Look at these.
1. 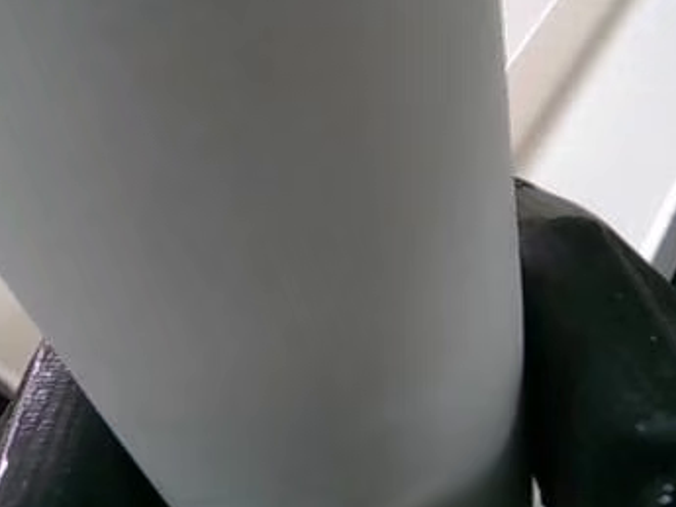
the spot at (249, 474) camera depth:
58 millimetres
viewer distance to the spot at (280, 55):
50 millimetres
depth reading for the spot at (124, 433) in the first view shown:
59 millimetres
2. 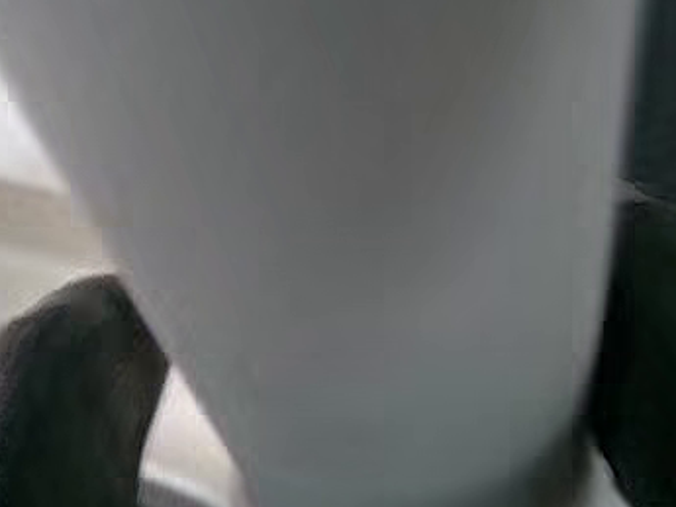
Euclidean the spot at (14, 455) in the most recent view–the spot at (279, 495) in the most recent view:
25 millimetres
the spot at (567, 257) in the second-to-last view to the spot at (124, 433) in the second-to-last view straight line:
38 millimetres
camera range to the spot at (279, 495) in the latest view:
75 millimetres
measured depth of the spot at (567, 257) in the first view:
68 millimetres
